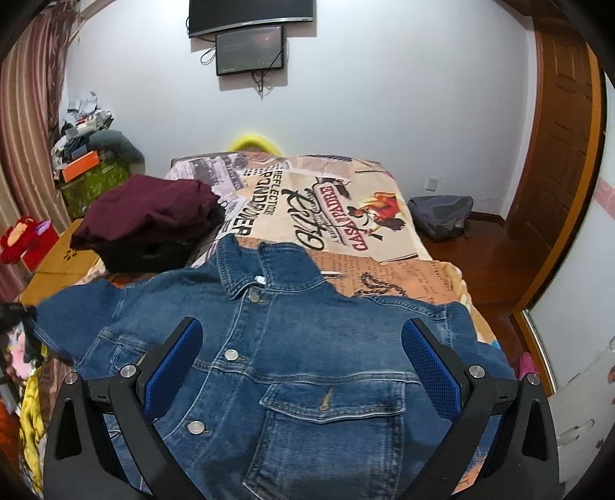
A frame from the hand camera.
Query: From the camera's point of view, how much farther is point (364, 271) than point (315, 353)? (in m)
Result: That's about 0.167 m.
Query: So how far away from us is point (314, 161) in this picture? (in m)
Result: It's roughly 0.711 m from the lens.
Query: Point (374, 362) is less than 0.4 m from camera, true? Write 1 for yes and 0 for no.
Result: 1
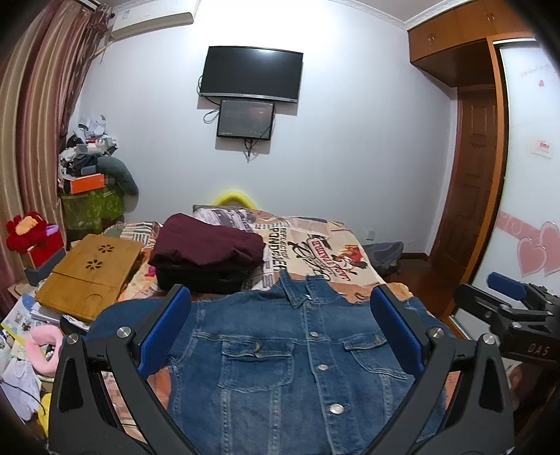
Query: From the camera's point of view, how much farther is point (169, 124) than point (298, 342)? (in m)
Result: That's about 1.006 m.
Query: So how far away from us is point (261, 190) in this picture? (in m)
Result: It's roughly 1.658 m from the lens.
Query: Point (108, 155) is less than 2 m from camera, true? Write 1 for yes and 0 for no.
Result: 1
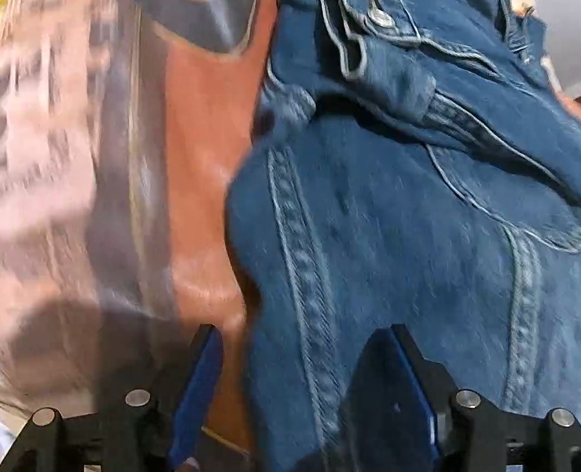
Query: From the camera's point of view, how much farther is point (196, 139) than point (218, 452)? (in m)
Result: That's about 0.032 m.
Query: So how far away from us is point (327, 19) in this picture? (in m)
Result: It's roughly 0.159 m from the lens.
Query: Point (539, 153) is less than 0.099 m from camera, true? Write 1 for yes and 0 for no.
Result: 0
